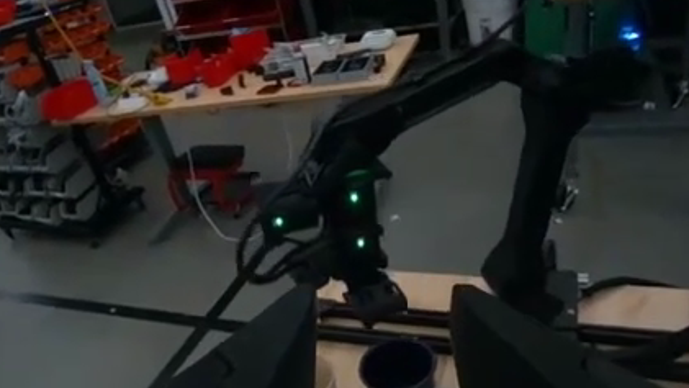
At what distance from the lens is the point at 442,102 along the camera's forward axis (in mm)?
563

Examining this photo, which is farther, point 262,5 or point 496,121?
point 262,5

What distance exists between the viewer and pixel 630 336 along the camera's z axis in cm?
72.9

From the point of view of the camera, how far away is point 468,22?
4875 millimetres

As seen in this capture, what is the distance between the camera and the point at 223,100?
258.3 centimetres

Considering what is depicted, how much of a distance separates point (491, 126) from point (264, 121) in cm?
189.3

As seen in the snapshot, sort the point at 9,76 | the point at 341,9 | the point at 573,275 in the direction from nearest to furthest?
the point at 573,275
the point at 9,76
the point at 341,9

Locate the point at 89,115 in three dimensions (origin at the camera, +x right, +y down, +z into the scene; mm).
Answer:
(-1402, -429, 2924)

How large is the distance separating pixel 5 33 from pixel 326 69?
5.988 ft

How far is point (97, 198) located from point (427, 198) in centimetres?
213.3

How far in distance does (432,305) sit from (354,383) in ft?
0.655

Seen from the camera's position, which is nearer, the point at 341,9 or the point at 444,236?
the point at 444,236

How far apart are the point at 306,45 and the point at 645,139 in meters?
2.016

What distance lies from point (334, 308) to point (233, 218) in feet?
8.253

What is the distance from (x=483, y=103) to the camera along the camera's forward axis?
4222 millimetres

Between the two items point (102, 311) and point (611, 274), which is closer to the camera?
point (611, 274)

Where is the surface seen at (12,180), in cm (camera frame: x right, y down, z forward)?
(-215.7, -8.4, 342.5)

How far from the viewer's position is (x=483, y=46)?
1.907 feet

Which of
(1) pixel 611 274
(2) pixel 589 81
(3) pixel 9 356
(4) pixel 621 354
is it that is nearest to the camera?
(2) pixel 589 81

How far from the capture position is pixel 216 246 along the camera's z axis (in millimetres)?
3087

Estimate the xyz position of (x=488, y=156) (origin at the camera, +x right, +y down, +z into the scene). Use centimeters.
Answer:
(91.8, -23.7, 339.6)

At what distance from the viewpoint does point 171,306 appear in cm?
265.4

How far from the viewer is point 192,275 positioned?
2.858 metres
